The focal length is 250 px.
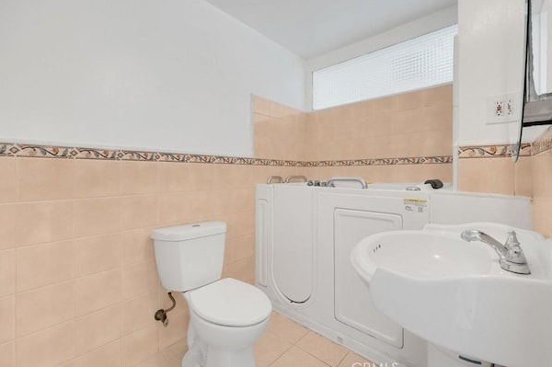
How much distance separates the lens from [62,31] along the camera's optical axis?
1169 mm

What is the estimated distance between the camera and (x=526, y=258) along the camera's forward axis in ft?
2.34

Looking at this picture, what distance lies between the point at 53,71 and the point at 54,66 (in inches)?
0.9

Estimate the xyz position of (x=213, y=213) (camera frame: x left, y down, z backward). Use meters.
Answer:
(0.42, 0.21, -1.74)

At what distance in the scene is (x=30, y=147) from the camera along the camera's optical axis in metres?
1.09

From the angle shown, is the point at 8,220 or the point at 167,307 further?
the point at 167,307

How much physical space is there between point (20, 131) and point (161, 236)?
2.41ft

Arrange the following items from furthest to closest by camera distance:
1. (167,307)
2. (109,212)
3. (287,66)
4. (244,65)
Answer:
1. (287,66)
2. (244,65)
3. (167,307)
4. (109,212)

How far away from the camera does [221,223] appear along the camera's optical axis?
159 centimetres

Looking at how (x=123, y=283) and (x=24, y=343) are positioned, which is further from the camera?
(x=123, y=283)

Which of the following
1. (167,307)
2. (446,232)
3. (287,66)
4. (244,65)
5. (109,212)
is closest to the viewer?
(446,232)

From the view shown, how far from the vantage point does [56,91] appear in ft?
3.80

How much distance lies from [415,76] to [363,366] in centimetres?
205

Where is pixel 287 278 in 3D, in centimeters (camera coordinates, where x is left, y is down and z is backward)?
(-9, 68, -184)

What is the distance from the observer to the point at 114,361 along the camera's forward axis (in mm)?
1325

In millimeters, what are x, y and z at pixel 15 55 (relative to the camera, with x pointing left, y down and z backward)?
(1068, -525, -1057)

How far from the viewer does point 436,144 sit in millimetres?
1851

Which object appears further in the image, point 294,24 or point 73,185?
point 294,24

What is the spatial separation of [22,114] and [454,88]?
2.11 meters

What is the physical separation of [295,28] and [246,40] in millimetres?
423

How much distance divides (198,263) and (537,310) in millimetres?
1320

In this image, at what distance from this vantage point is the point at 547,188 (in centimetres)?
76

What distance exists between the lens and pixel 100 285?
50.4 inches
